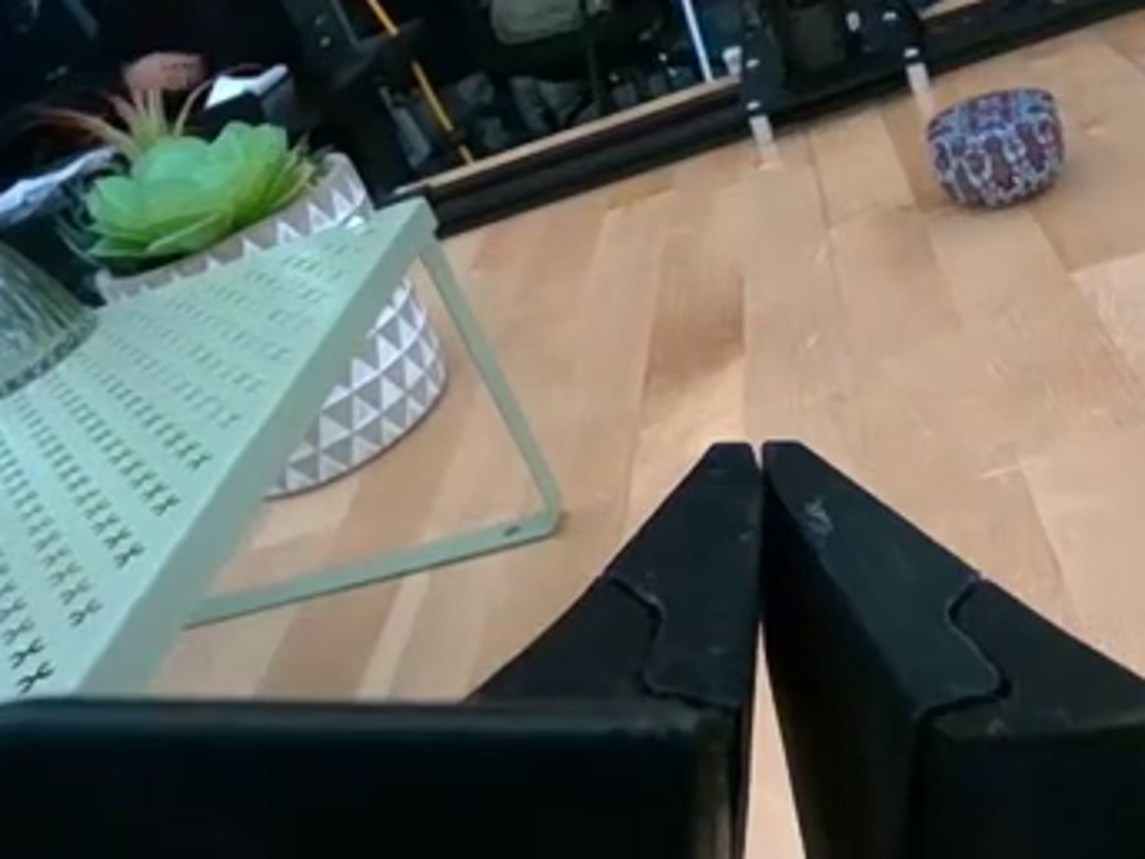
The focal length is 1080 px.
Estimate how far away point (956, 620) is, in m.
0.068
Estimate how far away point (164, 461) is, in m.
0.255
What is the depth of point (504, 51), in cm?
301.6
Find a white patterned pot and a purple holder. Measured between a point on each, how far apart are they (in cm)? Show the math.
White patterned pot: pixel (384, 394), depth ≈ 53.0 cm
Purple holder: pixel (996, 151), depth ≈ 50.8 cm
Difference across the image ≈ 31.6 cm
Depth difference = 53.0 - 50.8 = 2.2 cm
Distance = √(difference across the image² + depth difference²) = √(31.6² + 2.2²) = 31.7 cm
